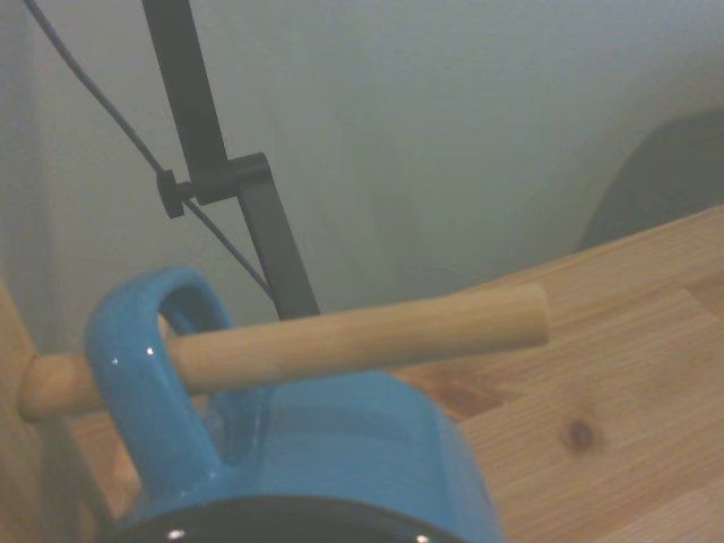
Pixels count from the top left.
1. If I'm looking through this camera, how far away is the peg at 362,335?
10.1 centimeters
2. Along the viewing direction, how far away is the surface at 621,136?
81.3 centimeters
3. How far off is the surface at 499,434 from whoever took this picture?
34.9 centimeters
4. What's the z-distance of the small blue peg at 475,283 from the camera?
Not found
